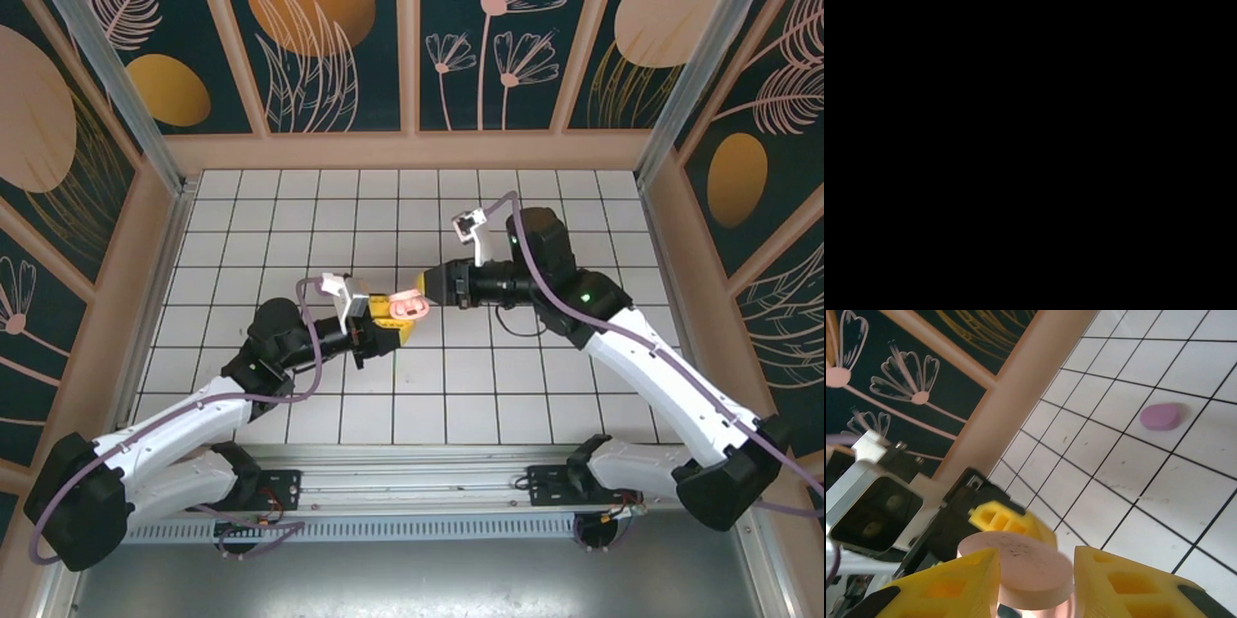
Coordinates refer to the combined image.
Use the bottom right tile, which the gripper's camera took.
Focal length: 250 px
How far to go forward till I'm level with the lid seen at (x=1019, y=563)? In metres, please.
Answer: 0.007 metres
